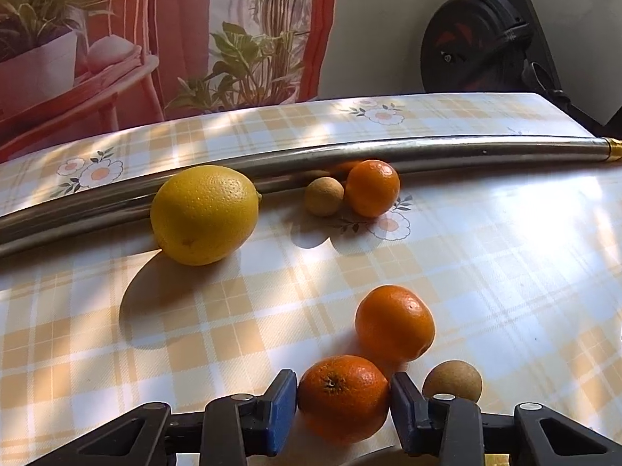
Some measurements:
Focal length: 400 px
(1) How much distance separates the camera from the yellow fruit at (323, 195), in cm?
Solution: Approx. 24.0 cm
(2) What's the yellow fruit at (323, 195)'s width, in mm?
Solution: Approx. 24 mm
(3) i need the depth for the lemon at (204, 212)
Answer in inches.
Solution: Approx. 7.3 in
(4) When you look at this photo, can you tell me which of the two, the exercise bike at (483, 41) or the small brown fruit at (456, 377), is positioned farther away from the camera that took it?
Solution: The exercise bike
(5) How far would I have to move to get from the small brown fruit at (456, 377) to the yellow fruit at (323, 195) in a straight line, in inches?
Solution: Approx. 5.3 in
